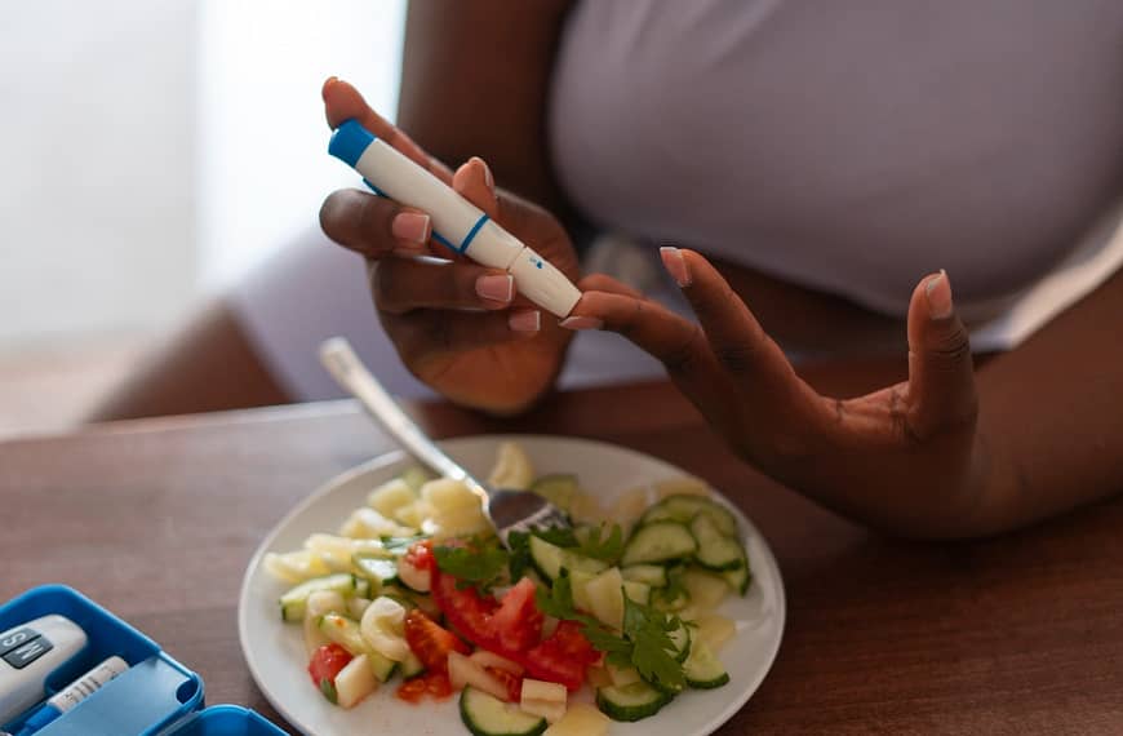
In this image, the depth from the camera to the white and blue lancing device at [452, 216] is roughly 67.9 centimetres.
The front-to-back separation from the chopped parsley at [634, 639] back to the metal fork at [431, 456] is 12.6 centimetres.
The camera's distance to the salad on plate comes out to 69.9 centimetres.
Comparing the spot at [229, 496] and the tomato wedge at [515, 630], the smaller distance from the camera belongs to the tomato wedge at [515, 630].
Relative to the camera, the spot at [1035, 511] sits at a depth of 77.4 centimetres.
